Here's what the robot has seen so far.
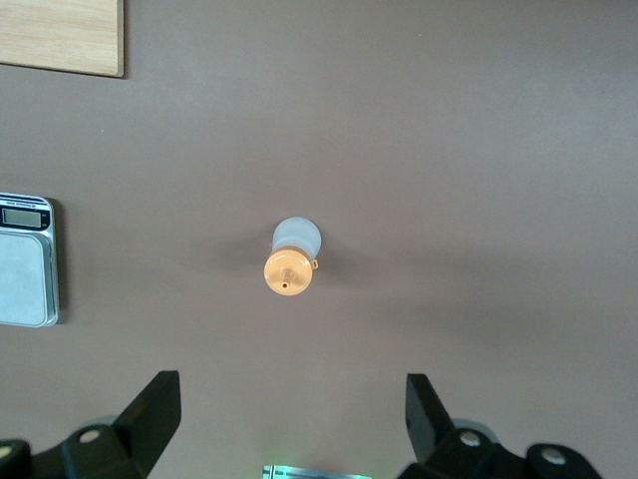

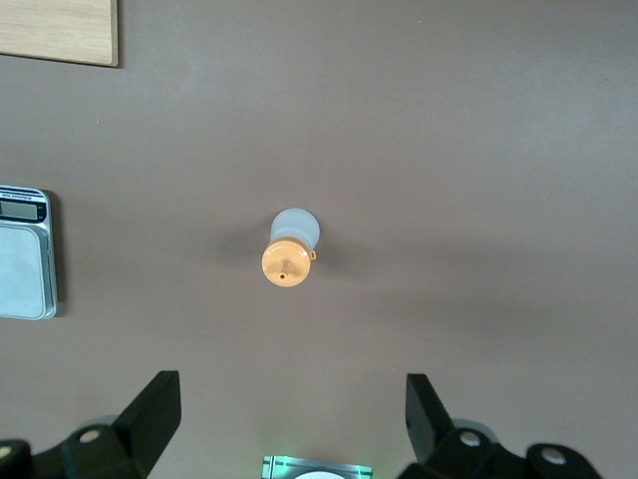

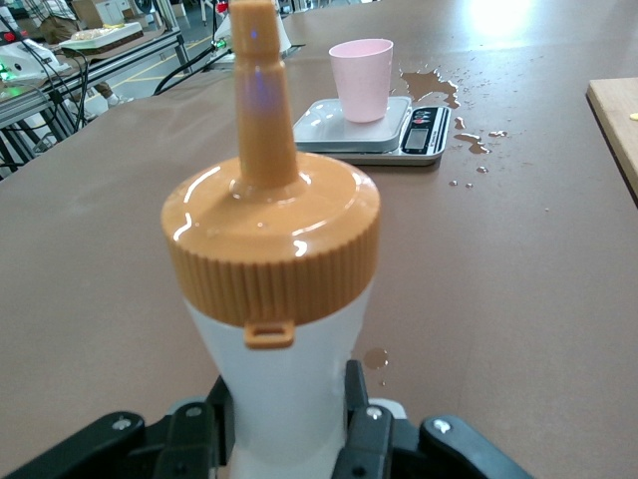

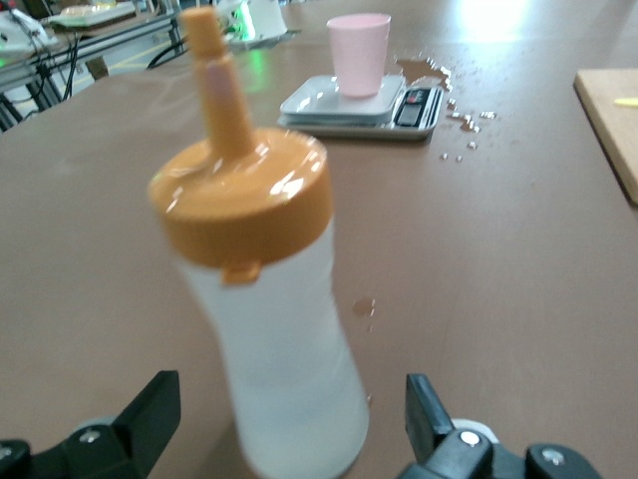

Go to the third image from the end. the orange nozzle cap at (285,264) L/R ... left
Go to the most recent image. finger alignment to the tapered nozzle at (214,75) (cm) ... 1 left, 10 up
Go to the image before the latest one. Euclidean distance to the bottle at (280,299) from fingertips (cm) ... 10
